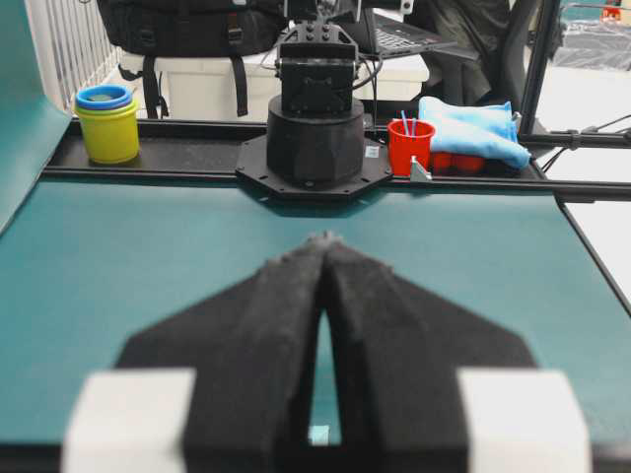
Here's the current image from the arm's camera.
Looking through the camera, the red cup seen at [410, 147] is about 94 cm away.
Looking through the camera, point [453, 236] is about 78 cm away.
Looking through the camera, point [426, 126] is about 100 cm away.
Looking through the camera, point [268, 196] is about 86 cm away.
